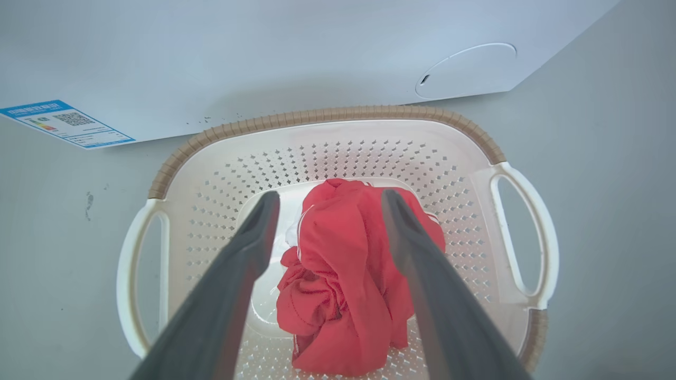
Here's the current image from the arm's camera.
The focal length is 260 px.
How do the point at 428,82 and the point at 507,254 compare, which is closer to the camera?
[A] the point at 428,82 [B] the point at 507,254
B
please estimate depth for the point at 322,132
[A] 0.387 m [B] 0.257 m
B
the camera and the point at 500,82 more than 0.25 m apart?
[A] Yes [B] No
A
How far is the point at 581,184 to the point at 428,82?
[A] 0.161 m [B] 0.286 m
B
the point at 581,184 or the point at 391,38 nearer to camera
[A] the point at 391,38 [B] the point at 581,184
A
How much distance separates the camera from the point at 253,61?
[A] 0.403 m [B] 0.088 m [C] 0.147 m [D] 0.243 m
D
